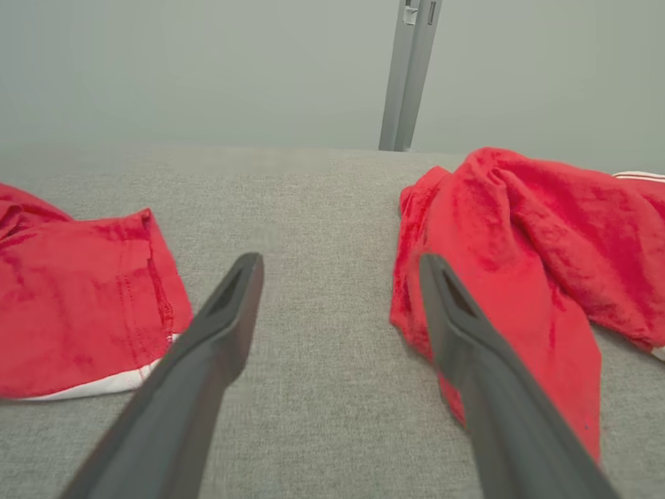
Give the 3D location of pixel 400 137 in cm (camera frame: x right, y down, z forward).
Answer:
(13.5, -22.2, 77.1)

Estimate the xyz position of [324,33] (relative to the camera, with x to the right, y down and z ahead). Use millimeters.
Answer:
(-14, -356, 637)

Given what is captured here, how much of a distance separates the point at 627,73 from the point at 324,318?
842 millimetres

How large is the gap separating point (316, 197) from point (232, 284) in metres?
0.25

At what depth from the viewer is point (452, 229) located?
23.8cm

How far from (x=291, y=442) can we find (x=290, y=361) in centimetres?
4.1

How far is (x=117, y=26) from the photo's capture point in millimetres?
602

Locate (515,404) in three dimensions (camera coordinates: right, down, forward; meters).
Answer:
(0.031, 0.026, 0.065)

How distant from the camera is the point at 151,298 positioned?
0.721 feet

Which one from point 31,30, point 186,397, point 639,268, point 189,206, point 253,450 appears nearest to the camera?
point 186,397

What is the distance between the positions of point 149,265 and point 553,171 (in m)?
0.29

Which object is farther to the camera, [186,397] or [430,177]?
[430,177]

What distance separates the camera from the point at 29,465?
0.534ft

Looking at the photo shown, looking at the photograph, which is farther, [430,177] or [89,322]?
[430,177]

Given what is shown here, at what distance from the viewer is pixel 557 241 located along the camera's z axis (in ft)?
0.80

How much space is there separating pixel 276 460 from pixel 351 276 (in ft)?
0.40

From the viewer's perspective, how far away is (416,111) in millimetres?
742

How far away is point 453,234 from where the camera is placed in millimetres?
235

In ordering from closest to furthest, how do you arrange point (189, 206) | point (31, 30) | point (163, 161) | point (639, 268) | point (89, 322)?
point (89, 322)
point (639, 268)
point (189, 206)
point (163, 161)
point (31, 30)

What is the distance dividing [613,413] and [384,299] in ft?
0.44

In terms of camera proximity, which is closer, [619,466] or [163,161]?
[619,466]

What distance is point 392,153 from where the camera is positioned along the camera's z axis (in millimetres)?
459

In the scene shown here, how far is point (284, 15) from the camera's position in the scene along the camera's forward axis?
0.61 meters
